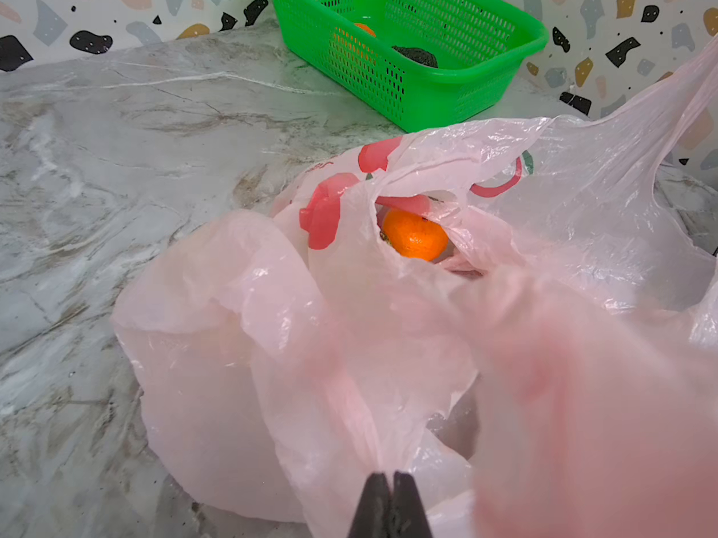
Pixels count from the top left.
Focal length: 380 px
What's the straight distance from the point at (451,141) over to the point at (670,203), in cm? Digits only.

43.4

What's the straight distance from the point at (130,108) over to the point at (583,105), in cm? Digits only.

67.5

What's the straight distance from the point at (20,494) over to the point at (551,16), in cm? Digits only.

82.3

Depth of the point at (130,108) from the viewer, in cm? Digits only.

46.9

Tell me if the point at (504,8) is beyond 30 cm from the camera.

yes

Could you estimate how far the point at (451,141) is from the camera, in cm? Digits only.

22.2

